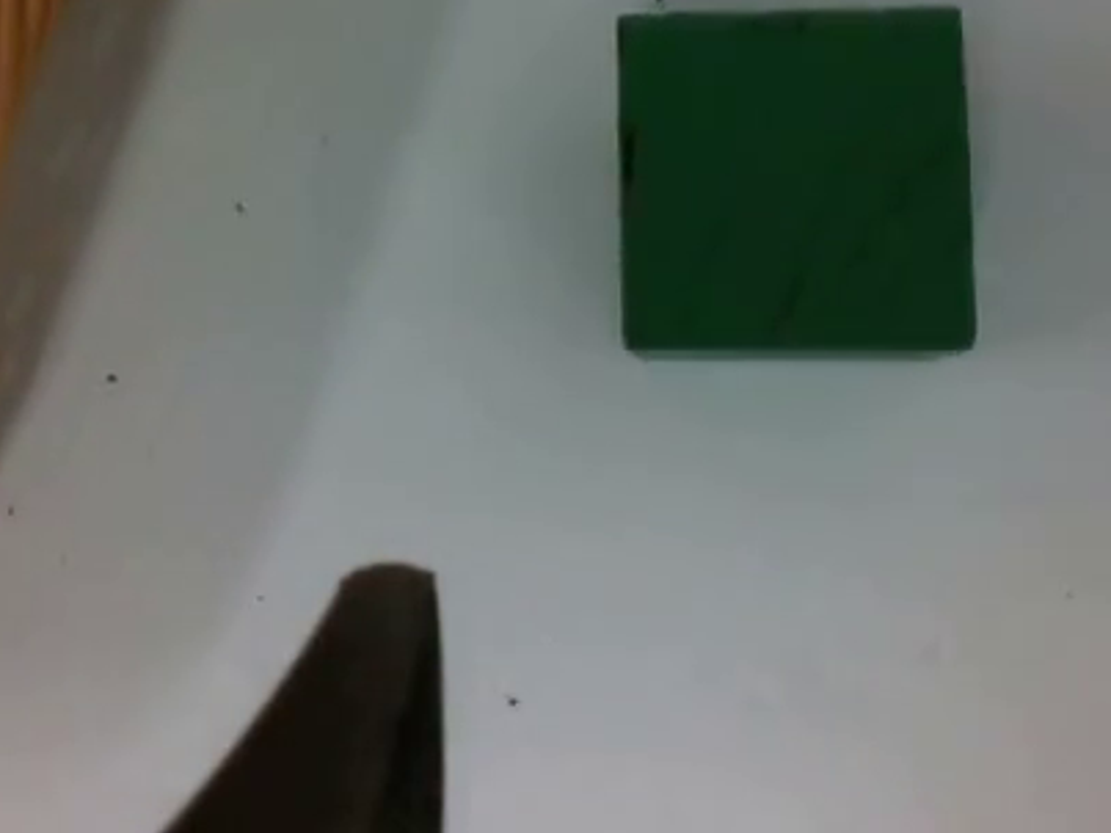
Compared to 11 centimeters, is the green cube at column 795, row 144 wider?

No

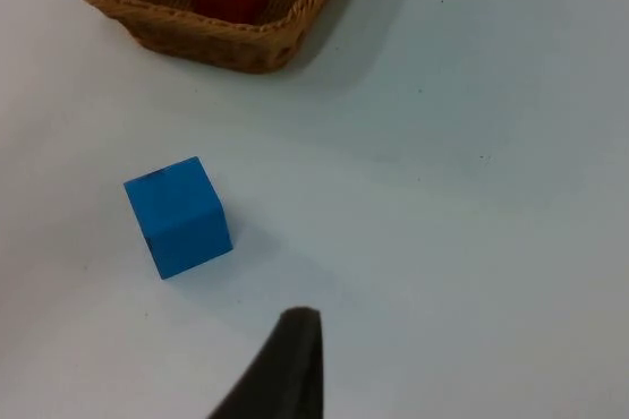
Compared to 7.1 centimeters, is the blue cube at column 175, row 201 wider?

No

